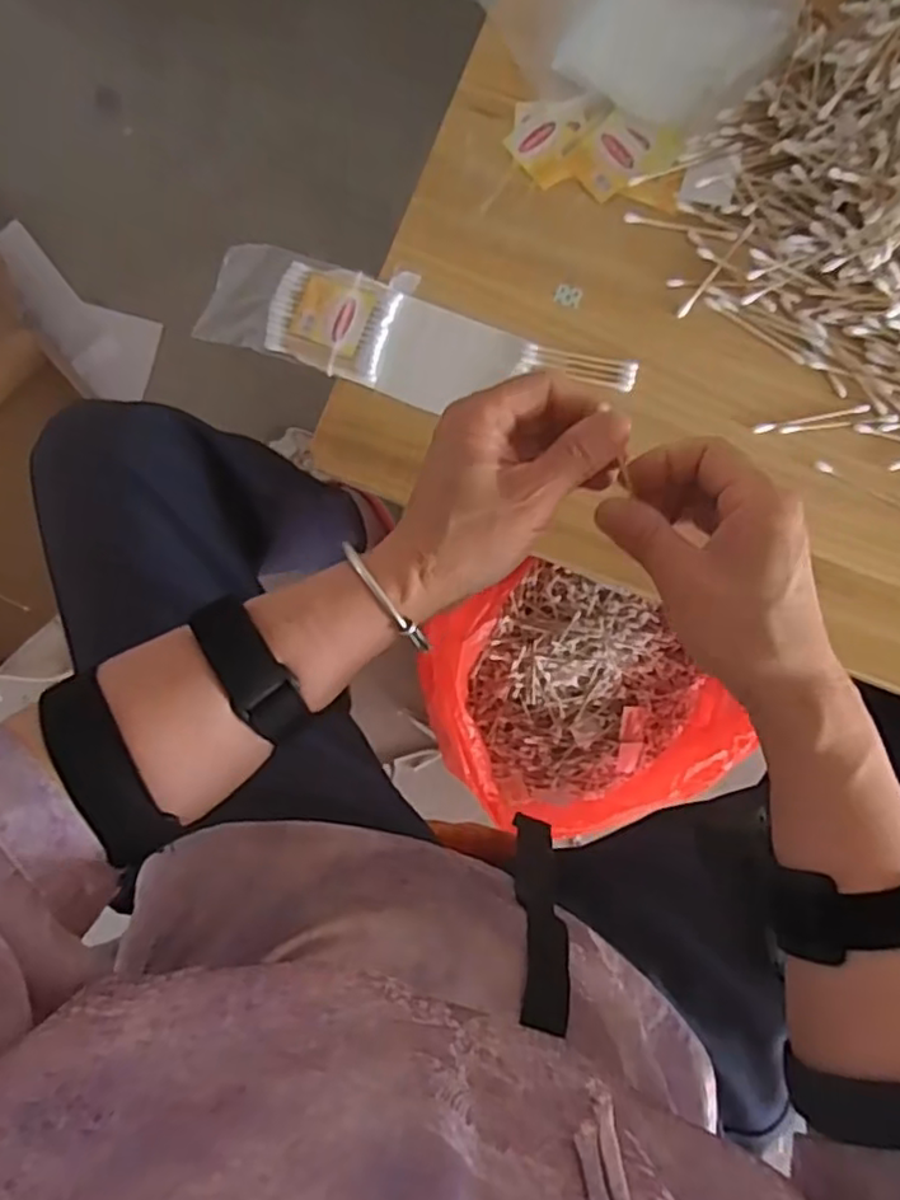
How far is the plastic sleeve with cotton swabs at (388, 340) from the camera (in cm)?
49.2
